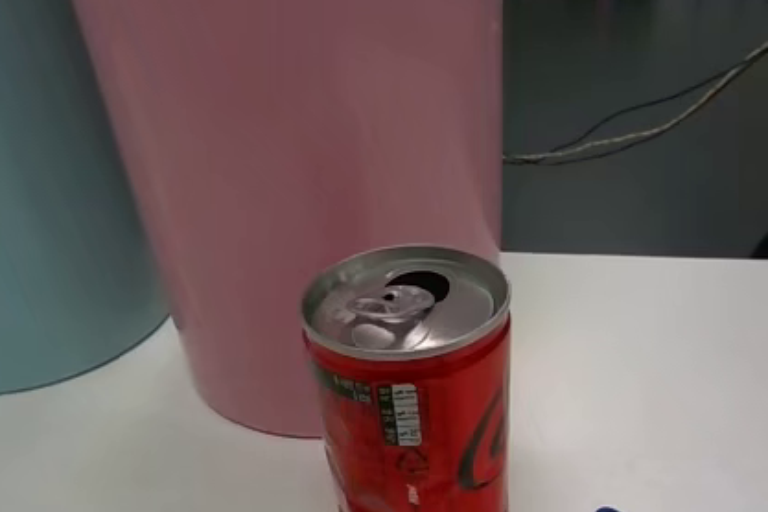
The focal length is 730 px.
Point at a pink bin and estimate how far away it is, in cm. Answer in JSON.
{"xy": [288, 15], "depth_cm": 20.4}
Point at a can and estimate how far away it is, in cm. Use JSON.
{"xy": [413, 374], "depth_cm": 16.0}
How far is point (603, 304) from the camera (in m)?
0.349
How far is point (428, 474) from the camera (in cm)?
17.6
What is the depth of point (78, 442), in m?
0.316
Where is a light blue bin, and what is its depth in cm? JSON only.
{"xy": [11, 220], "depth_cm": 31.4}
